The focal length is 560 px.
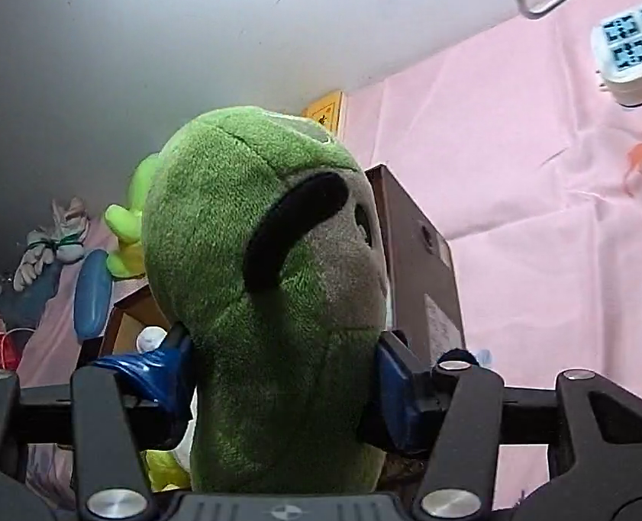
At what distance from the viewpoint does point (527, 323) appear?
15.45 inches

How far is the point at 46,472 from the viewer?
0.713m

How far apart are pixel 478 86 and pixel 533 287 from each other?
0.261 m

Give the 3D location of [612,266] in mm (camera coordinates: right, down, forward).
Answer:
(205, 9, 365)

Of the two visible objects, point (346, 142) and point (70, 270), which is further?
point (70, 270)

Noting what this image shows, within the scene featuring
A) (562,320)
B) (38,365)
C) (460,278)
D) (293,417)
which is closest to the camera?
(293,417)

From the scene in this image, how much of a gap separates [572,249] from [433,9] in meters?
0.351

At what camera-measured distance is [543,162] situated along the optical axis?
1.505 feet

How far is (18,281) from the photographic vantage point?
1017mm

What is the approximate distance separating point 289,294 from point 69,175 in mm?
944

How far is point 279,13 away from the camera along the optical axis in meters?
0.634

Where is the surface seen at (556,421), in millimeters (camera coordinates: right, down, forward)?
(38, 27, 85)

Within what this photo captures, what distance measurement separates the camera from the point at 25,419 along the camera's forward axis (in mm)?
82

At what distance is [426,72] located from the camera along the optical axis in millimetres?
639

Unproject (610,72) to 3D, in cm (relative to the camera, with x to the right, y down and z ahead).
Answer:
(24.7, -15.2, 41.8)

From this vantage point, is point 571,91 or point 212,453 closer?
point 212,453

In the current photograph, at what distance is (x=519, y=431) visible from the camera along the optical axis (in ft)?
0.294

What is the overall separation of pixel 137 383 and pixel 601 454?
0.075 metres

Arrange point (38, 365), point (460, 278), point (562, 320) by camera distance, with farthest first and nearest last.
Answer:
point (38, 365)
point (460, 278)
point (562, 320)

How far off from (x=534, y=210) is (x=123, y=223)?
538mm

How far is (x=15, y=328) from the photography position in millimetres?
961

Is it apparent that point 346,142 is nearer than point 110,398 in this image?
No

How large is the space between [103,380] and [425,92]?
1.938ft
